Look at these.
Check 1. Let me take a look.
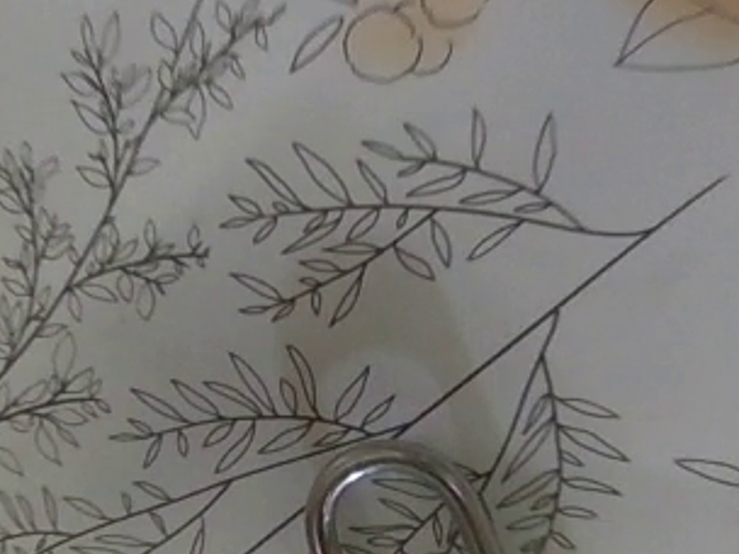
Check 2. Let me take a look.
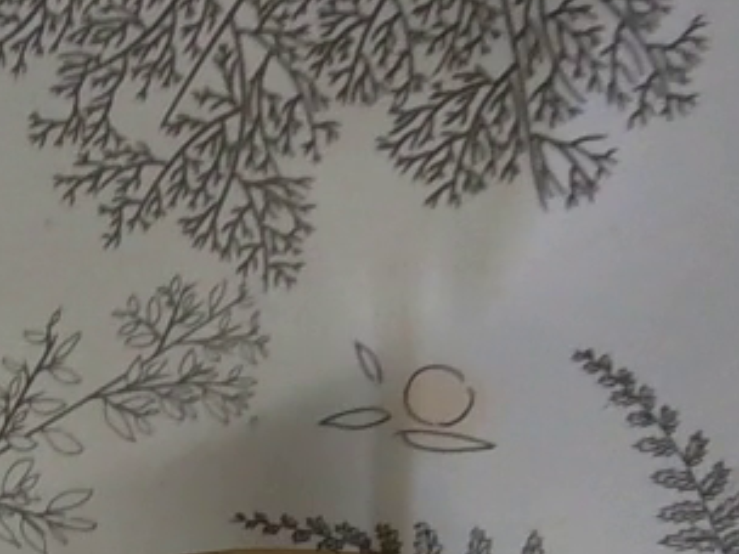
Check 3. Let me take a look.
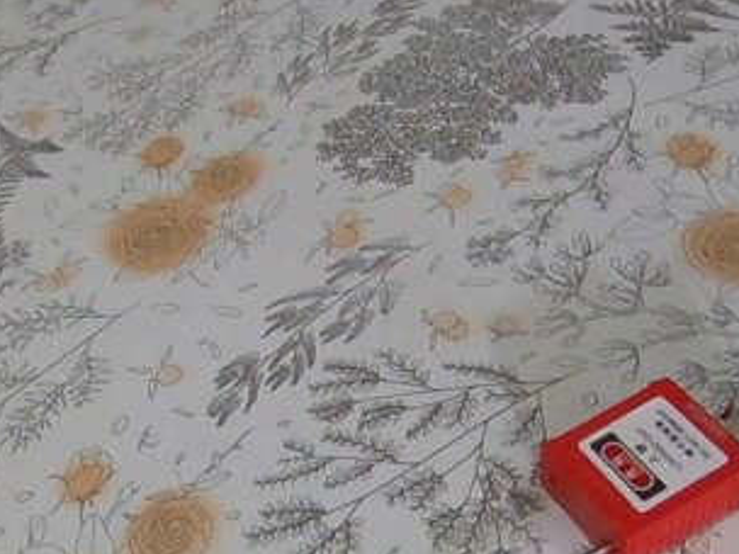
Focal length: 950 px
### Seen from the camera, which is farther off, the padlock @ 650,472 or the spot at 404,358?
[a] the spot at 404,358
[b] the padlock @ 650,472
a

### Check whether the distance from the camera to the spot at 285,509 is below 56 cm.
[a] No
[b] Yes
b

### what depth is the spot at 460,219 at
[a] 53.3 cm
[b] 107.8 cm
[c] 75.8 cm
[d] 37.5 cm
d

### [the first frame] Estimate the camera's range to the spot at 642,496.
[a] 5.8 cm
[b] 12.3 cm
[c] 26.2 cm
b

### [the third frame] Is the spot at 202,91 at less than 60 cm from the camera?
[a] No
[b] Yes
b

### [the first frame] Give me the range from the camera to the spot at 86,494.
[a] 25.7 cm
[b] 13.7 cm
b

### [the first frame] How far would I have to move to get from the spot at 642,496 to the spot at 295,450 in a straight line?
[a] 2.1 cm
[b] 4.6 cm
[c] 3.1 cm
b

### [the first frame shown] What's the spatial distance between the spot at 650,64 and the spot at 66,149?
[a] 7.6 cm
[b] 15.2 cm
a

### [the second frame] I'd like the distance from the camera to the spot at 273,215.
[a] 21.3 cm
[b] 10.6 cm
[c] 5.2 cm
b

